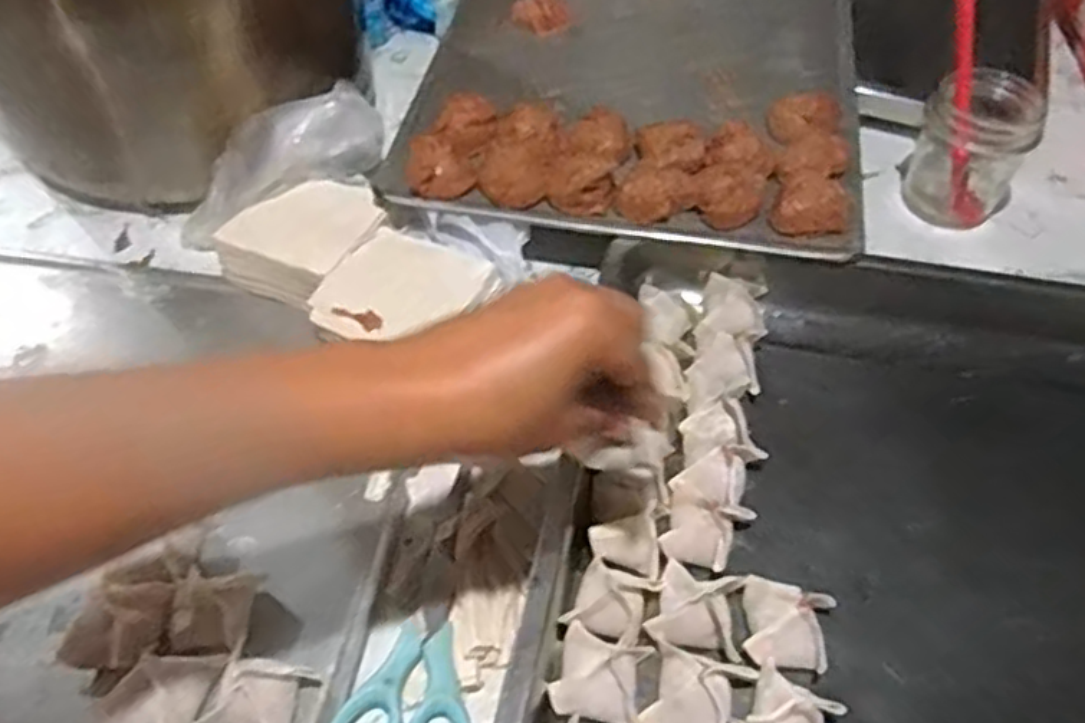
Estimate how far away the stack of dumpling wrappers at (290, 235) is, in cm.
58.0
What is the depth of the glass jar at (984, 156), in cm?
64.6
